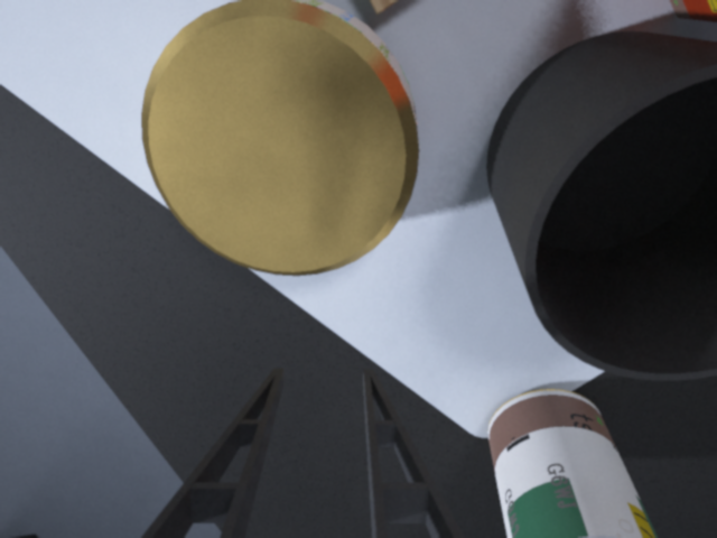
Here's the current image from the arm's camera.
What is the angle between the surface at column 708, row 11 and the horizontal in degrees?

90°

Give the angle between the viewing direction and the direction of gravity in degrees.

31°

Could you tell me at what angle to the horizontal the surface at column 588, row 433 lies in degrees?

90°

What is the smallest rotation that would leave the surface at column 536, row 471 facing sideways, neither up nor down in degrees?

0°

